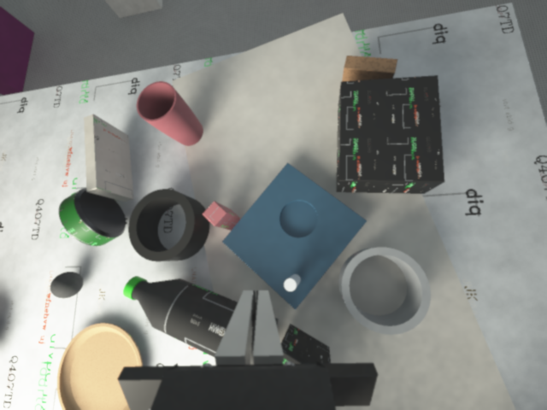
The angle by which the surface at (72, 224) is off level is 24°.
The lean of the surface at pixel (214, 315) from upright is 56°.
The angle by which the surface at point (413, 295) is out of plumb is 0°.
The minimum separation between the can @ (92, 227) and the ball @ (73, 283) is 6.6cm.
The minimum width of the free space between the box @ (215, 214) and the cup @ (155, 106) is 12.5cm.
